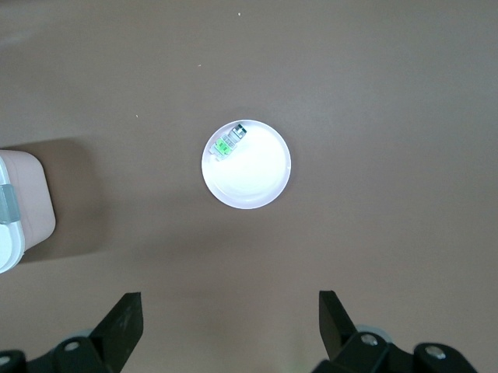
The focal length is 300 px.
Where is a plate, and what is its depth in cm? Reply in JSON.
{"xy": [246, 180], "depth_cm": 64.3}
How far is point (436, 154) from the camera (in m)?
0.632
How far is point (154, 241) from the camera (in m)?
0.665
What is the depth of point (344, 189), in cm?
64.5
